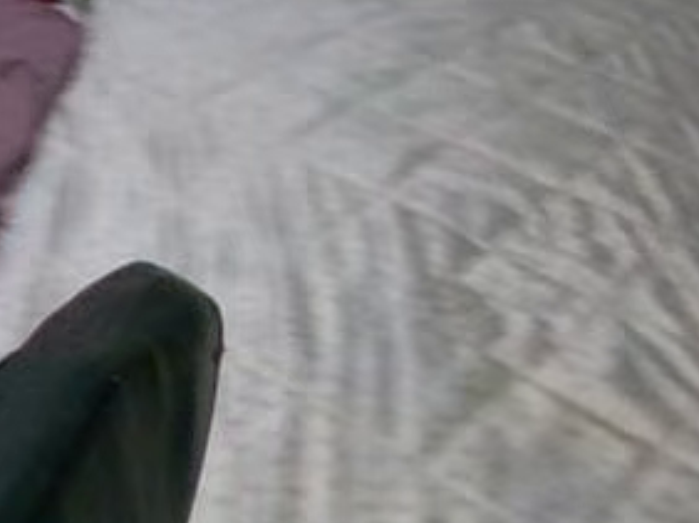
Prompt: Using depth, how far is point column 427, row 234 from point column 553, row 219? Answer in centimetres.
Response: About 9.6 cm

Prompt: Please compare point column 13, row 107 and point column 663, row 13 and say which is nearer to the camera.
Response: Point column 13, row 107

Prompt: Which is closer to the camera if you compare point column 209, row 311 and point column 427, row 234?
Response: Point column 209, row 311

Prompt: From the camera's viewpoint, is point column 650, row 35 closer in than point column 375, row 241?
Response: No

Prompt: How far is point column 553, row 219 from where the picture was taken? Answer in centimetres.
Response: About 72.1 cm

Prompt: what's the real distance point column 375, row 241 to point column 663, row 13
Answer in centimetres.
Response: About 49.7 cm

